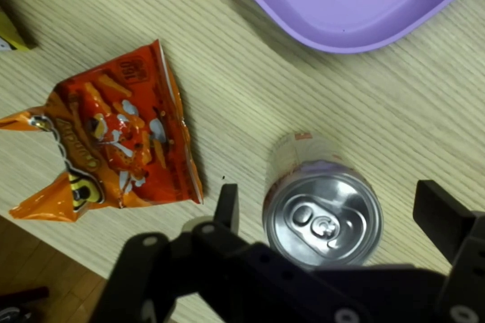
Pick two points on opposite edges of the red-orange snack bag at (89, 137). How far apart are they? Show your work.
Real span ≈ 8.2 cm
Edges: (72, 76), (110, 207)
Span in the image = √((110 − 72)² + (207 − 76)²) = 136 px
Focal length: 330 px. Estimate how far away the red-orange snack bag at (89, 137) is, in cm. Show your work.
Distance = focal length × real span / span in the image = 330 × 8.2 / 136 = 19.9 cm
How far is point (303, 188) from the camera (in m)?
0.154
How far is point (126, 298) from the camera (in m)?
0.085
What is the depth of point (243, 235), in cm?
26.9
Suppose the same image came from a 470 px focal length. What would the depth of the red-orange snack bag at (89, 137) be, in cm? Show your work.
Distance = focal length × real span / span in the image = 470 × 8.2 / 136 = 28.3 cm
